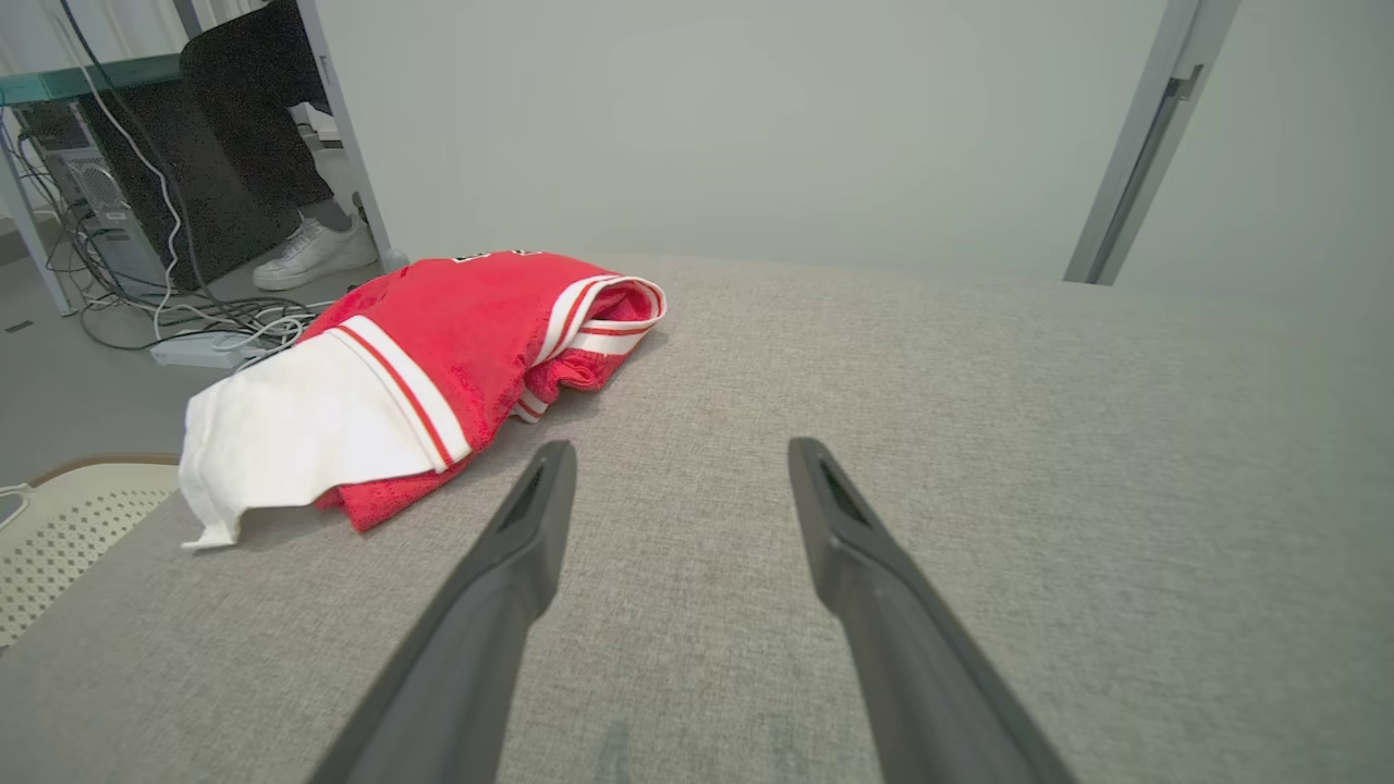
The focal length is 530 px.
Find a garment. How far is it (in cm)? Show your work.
Pixel: (452, 344)
Endpoints: (195, 512), (594, 266)
Apparent size = √((594 − 195)² + (512 − 266)²) = 469 px
Actual size ≈ 21.5 cm
Distance from the camera = focal length × actual size / apparent size = 530 × 21.5 / 469 = 24.3 cm
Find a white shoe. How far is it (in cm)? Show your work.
Pixel: (321, 252)
Endpoints: (301, 223), (318, 276)
Apparent size = √((318 − 301)² + (276 − 223)²) = 56 px
Actual size ≈ 13.5 cm
Distance from the camera = focal length × actual size / apparent size = 530 × 13.5 / 56 = 127.8 cm
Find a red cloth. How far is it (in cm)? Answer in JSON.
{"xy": [496, 328], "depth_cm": 24.2}
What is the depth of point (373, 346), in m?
0.252
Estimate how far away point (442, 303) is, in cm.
27.0
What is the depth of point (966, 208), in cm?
64.5
